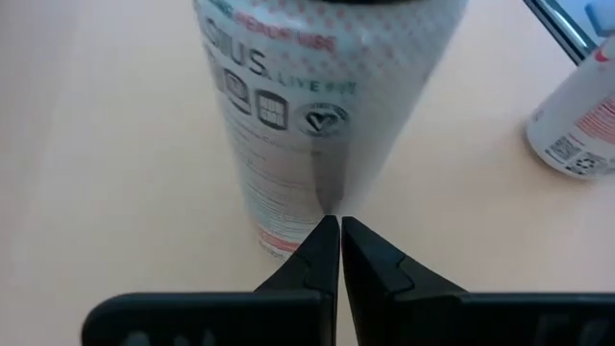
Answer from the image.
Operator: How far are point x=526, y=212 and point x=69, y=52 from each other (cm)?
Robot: 35.8 centimetres
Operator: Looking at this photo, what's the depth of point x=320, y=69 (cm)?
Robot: 6.2 centimetres
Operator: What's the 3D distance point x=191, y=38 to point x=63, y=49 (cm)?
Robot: 9.7 centimetres
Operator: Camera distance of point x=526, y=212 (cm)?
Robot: 21.0 centimetres
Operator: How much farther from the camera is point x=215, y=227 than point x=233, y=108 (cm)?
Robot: 10.5 centimetres
